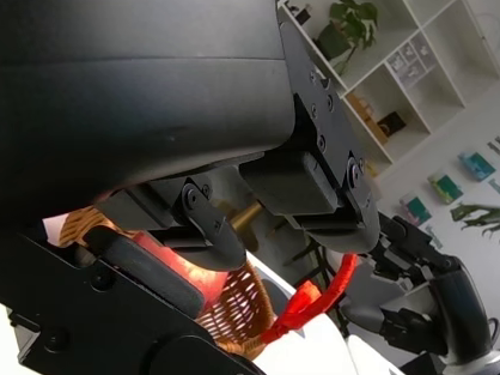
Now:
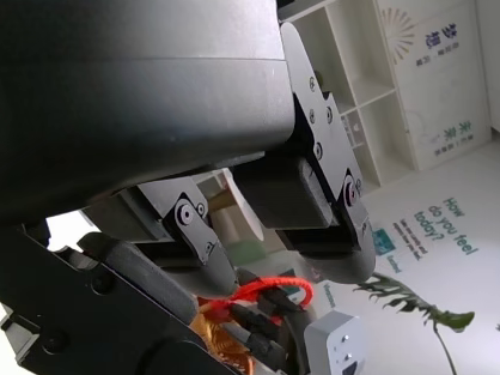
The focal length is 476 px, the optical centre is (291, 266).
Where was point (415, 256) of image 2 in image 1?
out of view
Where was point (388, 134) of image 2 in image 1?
[460, 48]
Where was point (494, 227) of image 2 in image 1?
out of view
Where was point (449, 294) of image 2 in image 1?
out of view
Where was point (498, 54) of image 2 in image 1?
out of view
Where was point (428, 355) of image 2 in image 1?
out of view
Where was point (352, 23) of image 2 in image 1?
out of view
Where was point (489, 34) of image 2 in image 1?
out of view
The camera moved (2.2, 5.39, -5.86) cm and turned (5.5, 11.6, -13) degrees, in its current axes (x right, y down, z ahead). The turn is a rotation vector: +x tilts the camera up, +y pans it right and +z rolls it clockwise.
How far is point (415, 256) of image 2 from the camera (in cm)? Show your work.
Same point in image 1: out of view, so can't triangulate
Depth by eye ≈ 349.1 cm
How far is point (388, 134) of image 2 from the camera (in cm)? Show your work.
Same point in image 1: (460, 48)
Lens distortion: small
Without the rotation = (460, 48) rotated by (-5.5, -11.6, 13) degrees = (389, 140)
Shift in y = 140 - 134 = 6 px, too small to triangulate
Depth by eye ≈ 412.1 cm
